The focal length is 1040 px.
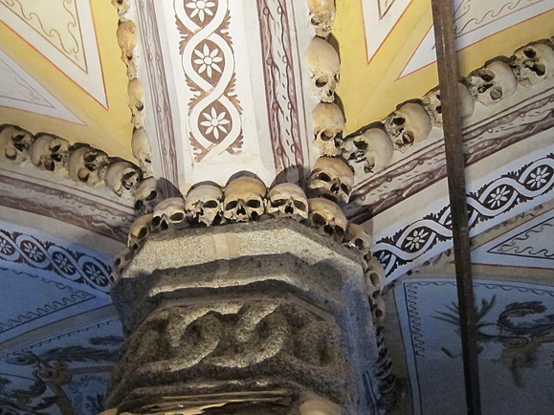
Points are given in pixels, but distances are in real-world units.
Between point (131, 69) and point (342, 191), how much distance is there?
789mm

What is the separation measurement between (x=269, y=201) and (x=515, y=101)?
94cm

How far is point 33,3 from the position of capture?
3574mm

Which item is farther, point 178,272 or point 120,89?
point 120,89

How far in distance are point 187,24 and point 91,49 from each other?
20.5 inches

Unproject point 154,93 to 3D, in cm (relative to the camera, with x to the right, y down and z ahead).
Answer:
(-40, -37, 336)

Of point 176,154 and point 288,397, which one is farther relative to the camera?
point 176,154

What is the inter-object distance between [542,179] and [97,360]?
6.85 feet

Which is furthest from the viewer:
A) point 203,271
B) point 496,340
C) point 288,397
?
point 496,340

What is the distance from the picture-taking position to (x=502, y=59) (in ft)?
11.5

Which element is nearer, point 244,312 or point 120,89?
point 244,312

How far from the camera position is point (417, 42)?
3.49m

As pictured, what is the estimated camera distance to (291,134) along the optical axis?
3.32 m

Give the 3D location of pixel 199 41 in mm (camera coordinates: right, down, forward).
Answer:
(-241, -516, 3234)

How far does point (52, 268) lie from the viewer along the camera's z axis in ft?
12.7

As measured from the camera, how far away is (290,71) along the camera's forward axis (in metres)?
3.29

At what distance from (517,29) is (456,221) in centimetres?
67

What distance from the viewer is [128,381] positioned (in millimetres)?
2686

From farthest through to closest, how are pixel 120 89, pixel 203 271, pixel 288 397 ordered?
pixel 120 89 → pixel 203 271 → pixel 288 397

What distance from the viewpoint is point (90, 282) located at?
392cm

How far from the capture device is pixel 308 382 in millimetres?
2604

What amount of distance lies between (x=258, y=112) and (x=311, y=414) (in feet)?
3.87

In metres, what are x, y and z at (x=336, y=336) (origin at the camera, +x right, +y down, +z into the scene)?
(0.16, 0.35, 2.85)
